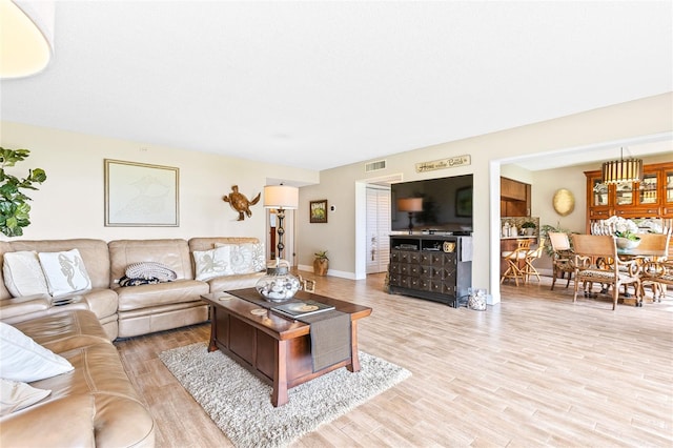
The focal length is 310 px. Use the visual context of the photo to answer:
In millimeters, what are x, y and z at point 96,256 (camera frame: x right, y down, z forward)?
(-2625, 350, 3410)

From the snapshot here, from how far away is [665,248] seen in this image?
4.28 metres

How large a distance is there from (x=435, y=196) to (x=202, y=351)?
3.72 m

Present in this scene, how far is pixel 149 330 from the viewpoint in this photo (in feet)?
10.1

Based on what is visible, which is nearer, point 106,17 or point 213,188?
point 106,17

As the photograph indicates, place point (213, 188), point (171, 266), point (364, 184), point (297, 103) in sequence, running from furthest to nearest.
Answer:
point (364, 184) > point (213, 188) > point (171, 266) > point (297, 103)

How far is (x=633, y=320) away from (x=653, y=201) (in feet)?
10.9

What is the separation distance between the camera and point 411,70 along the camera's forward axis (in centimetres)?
252

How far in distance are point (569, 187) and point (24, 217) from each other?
28.2 ft

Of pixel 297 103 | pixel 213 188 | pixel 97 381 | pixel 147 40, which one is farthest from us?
pixel 213 188

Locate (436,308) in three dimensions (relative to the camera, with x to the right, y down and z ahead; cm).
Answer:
(135, 114, 419)

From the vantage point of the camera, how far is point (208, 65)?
2.43 metres

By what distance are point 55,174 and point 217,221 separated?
7.03 ft

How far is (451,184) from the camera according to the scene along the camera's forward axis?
4586 mm

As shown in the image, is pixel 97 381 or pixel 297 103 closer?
pixel 97 381

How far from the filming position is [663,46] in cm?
219

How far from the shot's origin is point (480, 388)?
82.9 inches

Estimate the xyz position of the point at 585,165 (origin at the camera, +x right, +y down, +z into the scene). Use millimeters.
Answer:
(5166, -1212, 6484)

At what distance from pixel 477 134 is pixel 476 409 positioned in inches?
139

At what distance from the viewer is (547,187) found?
23.3 feet

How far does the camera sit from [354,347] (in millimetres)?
2275

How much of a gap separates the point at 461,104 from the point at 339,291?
331 centimetres

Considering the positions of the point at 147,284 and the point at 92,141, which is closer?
the point at 147,284
